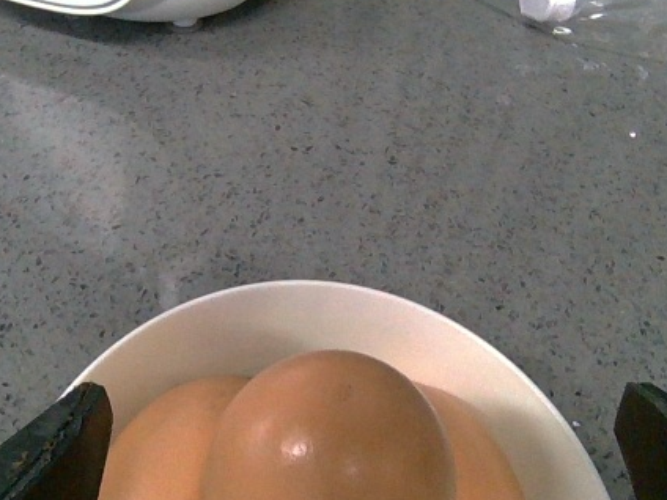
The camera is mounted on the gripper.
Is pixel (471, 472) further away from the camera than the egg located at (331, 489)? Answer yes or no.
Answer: Yes
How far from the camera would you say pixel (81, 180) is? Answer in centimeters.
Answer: 23.4 cm or so.
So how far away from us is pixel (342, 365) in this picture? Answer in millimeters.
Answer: Roughly 94 mm.
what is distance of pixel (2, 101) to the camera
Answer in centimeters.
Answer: The depth is 26.1 cm.
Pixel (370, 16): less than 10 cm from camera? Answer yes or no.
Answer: No
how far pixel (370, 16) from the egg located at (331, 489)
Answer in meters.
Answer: I get 0.301 m.
